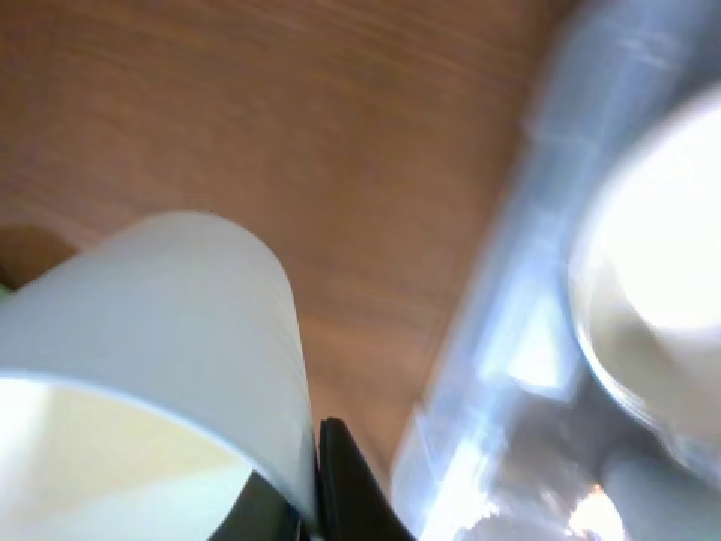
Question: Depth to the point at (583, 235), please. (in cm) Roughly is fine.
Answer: 35

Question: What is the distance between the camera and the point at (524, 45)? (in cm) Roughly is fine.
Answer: 32

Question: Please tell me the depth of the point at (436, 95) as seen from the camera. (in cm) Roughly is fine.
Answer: 33

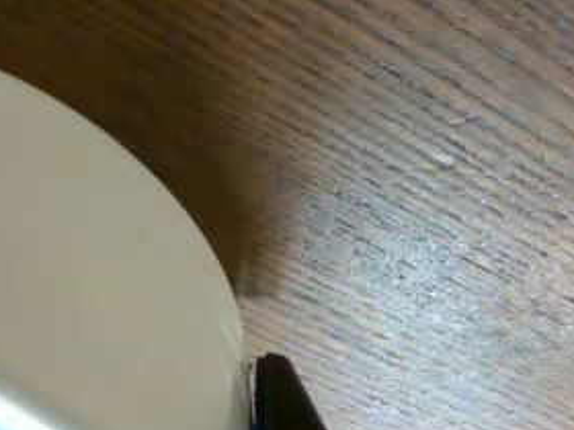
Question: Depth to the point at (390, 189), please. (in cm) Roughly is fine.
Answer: 9

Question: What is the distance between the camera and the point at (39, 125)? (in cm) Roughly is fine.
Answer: 8

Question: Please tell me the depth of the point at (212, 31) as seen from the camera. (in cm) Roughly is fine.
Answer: 8

